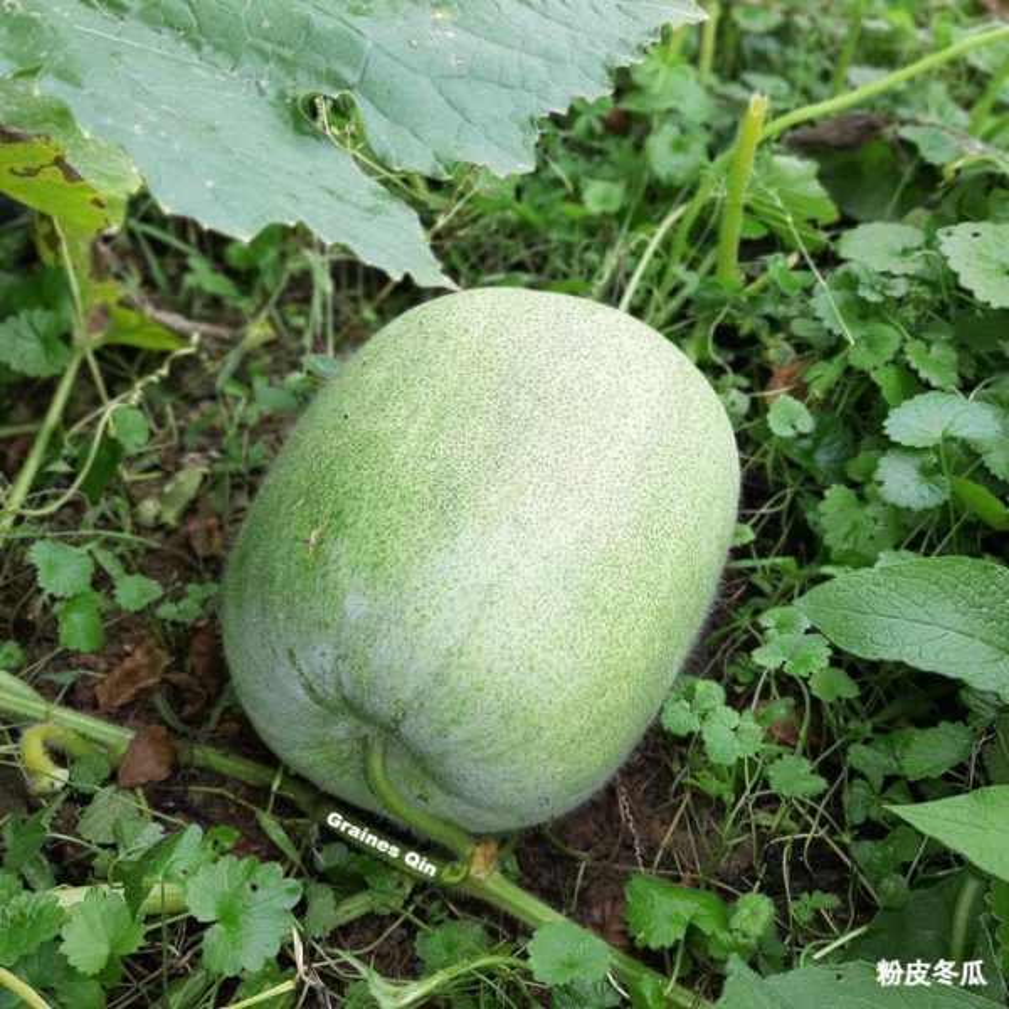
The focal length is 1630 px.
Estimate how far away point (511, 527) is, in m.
0.751
